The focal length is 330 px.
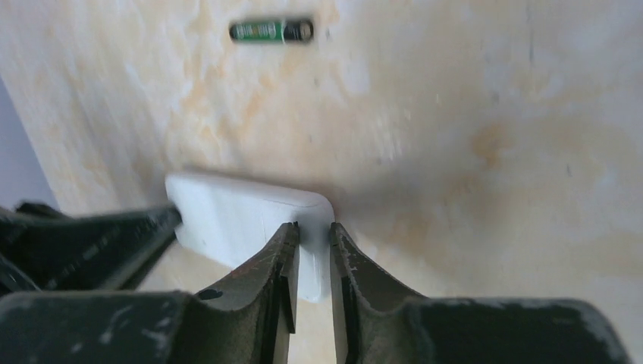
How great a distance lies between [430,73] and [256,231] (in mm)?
112

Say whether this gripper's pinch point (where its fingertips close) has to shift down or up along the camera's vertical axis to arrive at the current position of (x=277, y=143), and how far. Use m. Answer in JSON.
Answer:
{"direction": "up", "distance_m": 0.041}

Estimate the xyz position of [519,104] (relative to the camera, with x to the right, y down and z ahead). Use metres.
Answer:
(0.060, -0.024, 0.099)

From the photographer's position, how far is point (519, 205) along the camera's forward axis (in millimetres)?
107

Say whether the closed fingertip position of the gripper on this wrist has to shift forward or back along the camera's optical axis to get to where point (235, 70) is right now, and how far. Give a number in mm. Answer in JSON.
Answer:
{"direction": "forward", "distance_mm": 20}

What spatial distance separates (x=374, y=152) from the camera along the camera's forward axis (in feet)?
0.441

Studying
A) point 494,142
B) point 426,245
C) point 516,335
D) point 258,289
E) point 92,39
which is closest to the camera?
point 516,335

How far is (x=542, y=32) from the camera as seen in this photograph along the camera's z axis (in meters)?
0.090

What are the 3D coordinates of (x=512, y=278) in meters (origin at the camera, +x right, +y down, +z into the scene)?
(0.068, 0.034, 0.116)

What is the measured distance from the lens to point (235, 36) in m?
0.149

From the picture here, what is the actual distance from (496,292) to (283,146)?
11.2 cm

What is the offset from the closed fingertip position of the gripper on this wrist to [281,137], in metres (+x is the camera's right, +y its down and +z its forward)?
(-0.016, -0.044, 0.015)

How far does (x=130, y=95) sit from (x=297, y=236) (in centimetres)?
19.4

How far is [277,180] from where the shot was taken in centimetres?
17.5

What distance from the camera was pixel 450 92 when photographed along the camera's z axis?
0.361 feet

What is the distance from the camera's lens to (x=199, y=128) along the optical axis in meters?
0.204

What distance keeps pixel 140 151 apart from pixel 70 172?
8.37 inches

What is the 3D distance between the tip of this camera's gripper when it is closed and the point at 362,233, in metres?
0.023

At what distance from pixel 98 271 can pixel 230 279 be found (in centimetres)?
16.6

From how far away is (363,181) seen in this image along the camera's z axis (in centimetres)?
14.2

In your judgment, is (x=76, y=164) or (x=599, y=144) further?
(x=76, y=164)

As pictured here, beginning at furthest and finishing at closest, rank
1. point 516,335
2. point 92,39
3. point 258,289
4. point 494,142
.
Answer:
point 92,39
point 494,142
point 258,289
point 516,335

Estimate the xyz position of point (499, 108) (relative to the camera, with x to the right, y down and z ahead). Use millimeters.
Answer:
(56, -24, 102)

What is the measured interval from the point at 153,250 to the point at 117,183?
0.142 m

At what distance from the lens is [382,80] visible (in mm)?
123

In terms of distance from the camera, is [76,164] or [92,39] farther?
[76,164]

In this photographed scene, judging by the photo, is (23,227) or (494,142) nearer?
(494,142)
